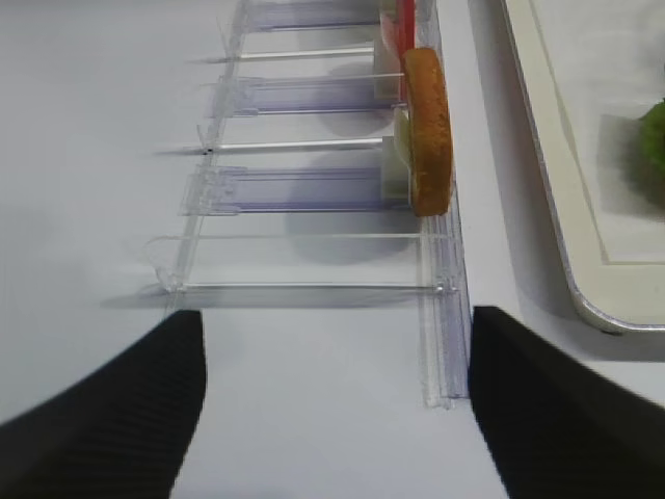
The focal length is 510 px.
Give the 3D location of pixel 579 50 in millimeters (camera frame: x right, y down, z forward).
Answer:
(220, -157, 459)

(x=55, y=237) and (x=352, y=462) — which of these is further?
(x=55, y=237)

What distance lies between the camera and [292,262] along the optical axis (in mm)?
368

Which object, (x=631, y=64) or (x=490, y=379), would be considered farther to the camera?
(x=631, y=64)

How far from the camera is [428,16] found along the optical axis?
1.630ft

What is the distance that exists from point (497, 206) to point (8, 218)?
1.262ft

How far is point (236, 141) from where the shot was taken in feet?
1.440

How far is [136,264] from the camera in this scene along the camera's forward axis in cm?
37.8

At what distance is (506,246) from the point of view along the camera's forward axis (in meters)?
0.362

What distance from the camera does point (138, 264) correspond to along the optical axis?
0.378 metres

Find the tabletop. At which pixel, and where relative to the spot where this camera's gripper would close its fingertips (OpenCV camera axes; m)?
[95, 155], offset (-0.206, -0.089, 0.320)

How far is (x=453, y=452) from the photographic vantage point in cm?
28.8

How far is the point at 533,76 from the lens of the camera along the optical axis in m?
0.427

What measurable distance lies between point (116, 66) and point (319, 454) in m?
0.411

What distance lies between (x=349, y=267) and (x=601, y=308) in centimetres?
16.2

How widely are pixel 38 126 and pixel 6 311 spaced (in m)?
0.185

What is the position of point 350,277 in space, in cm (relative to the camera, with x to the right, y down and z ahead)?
(1.2, 3.6, 35.7)
